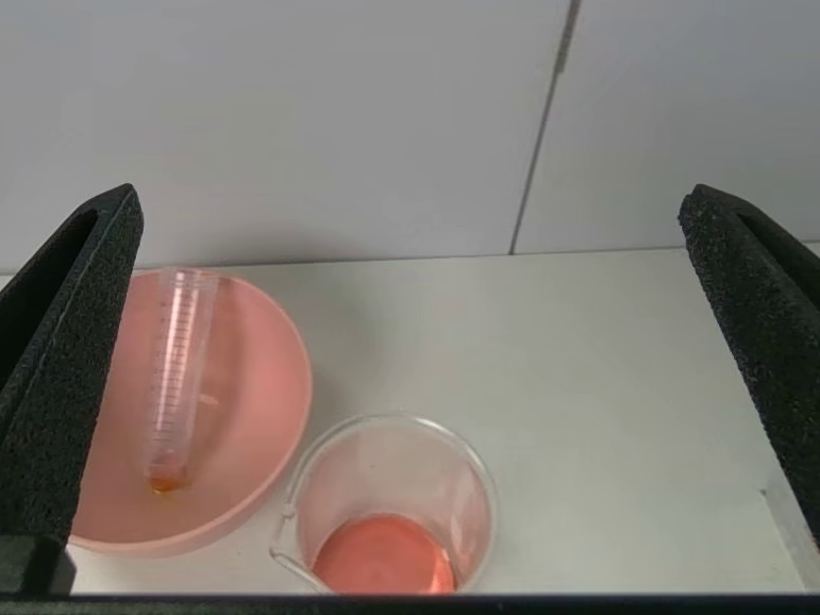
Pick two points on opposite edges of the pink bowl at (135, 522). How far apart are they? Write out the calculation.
Actual size ≈ 13.7 cm
Edges: (168, 555), (236, 278)
Apparent size = √((236 - 168)² + (555 - 278)²) = 285 px
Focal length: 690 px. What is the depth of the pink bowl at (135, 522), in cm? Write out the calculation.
Depth = focal length × actual size / apparent size = 690 × 13.7 / 285 = 33.2 cm
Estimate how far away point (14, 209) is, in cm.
42.2
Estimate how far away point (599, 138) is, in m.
0.416
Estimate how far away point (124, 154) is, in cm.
39.7
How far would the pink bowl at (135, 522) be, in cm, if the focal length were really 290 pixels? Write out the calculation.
Depth = focal length × actual size / apparent size = 290 × 13.7 / 285 = 13.9 cm
